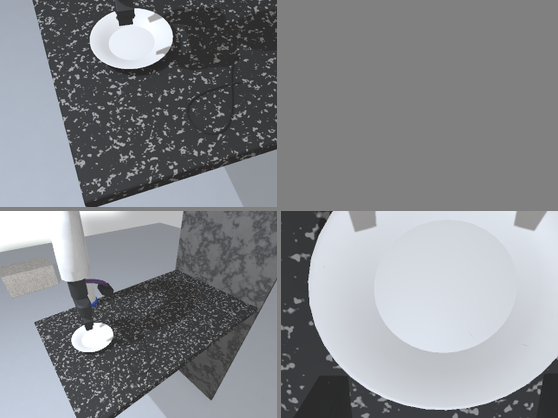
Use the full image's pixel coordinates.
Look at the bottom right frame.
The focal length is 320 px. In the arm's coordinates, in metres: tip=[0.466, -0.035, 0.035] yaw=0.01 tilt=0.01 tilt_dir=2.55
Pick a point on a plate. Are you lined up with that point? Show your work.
Plate: pixel (446, 281)
Going straight down, the gripper lands at: (435, 305)
Offset right in the image ≈ 0.006 m
Offset up in the image ≈ 0.016 m
Image right, in the arm's axes = (cos(yaw), sin(yaw)) = (cos(0.01), sin(0.01)) = (1.000, 0.010)
Image up, in the arm's axes = (-sin(yaw), cos(yaw)) = (-0.010, 1.000)
Move = offset right · image right + offset up · image up = 0.006 · (1.000, 0.010) + 0.016 · (-0.010, 1.000) = (0.006, 0.016) m
Target = tip + move = (0.466, -0.035) + (0.006, 0.016) = (0.472, -0.019) m
Length of the move = √(0.006² + 0.016²) = 0.017 m
Lined up (within 0.02 m)? 0.017 < 0.02, so yes
